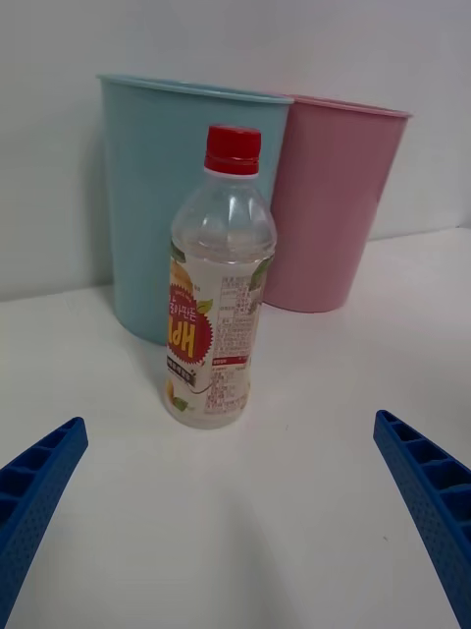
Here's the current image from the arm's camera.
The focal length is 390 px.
Query: The spot at <353, 215> vs the spot at <185, 447>: how much deeper into the scene is the first?
A: 9.6 cm
B: 13.7 cm
Result: B: 13.7 cm
Query: In terms of distance to the camera, which is greater: the pink bin at <334, 197> or the spot at <442, 76>?
A: the spot at <442, 76>
B: the pink bin at <334, 197>
Result: A: the spot at <442, 76>
Query: Which object has the greater depth, the spot at <270, 375> or the spot at <403, 350>?
A: the spot at <403, 350>
B: the spot at <270, 375>
Result: A: the spot at <403, 350>
Query: Who's farther from the camera here, the spot at <187, 469> or the spot at <193, 35>?
A: the spot at <193, 35>
B: the spot at <187, 469>
Result: A: the spot at <193, 35>
